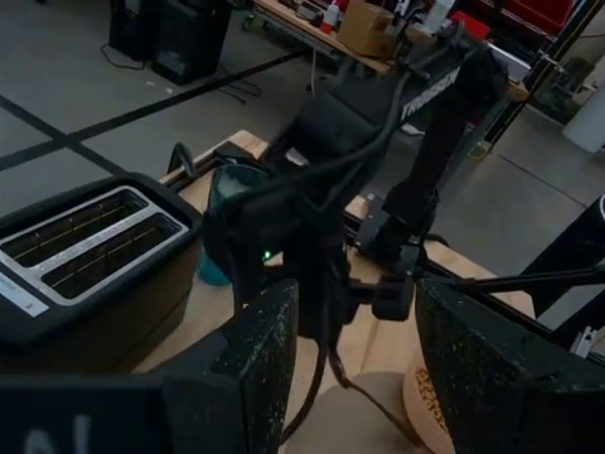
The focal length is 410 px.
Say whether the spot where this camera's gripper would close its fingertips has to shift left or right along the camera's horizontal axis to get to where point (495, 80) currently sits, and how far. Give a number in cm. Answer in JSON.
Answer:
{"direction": "right", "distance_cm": 19.9}

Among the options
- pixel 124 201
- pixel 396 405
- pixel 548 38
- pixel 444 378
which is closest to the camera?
pixel 444 378

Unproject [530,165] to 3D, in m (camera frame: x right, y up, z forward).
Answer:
(2.505, 0.674, 4.341)

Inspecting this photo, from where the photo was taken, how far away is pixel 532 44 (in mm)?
3129

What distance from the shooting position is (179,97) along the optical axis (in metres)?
2.788

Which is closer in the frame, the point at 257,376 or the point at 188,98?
the point at 257,376

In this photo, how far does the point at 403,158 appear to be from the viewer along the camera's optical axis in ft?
10.600

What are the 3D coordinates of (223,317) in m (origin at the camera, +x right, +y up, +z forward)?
(-0.104, -0.120, 0.550)

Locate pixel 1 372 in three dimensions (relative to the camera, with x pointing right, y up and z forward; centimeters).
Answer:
(-20.9, -10.2, 29.4)

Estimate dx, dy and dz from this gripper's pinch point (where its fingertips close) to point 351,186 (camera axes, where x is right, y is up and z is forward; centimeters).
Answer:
(2.1, 5.2, 20.9)

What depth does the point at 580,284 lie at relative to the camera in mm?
645

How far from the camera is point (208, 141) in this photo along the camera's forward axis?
2519mm

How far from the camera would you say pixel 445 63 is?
38.5 centimetres

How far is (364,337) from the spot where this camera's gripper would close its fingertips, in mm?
534

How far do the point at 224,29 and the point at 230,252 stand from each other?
3.129 metres

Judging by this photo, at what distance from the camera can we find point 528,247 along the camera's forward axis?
9.818ft

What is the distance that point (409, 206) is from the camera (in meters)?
0.675

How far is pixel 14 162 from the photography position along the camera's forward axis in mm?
1820

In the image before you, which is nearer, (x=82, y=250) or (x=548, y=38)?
(x=82, y=250)

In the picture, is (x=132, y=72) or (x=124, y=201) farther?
(x=132, y=72)

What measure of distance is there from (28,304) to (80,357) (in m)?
0.067

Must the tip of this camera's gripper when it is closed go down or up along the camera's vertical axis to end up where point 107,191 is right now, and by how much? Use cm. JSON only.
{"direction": "up", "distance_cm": 5.6}

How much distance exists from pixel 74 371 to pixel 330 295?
0.723 feet

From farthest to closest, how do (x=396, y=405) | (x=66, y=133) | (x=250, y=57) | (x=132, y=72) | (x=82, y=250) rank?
(x=250, y=57)
(x=132, y=72)
(x=66, y=133)
(x=396, y=405)
(x=82, y=250)

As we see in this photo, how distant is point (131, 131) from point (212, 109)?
68.8 centimetres

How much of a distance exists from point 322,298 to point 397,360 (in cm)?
32.8

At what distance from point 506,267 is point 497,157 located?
212.9cm
